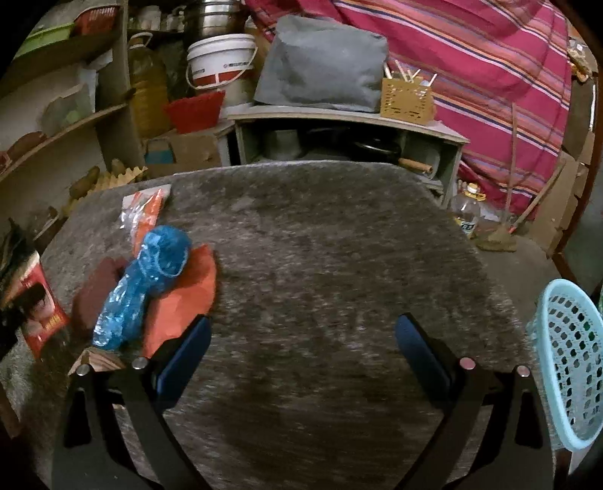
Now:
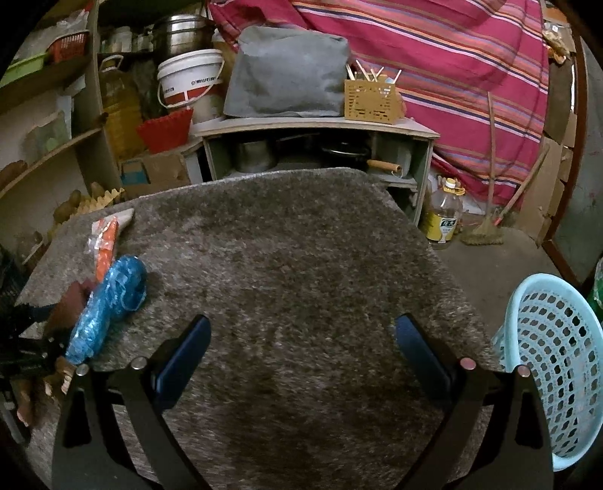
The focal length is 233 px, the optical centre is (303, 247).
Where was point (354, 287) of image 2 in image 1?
[421, 276]
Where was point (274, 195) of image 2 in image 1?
[326, 183]
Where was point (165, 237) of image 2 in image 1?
[213, 216]
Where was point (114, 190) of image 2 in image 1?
[136, 168]
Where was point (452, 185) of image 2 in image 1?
[474, 190]
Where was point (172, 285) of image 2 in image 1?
[231, 266]
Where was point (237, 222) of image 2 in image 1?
[295, 207]
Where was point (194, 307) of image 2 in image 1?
[263, 290]
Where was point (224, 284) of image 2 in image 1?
[295, 268]
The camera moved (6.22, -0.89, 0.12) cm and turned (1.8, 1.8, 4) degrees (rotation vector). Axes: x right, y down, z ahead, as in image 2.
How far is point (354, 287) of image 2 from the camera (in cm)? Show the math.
In image 1: (421, 276)
Lens distortion: too large to triangulate
Depth: about 20.0 cm
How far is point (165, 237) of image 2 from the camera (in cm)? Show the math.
In image 1: (213, 216)
Lens distortion: too large to triangulate
Depth: about 28.0 cm
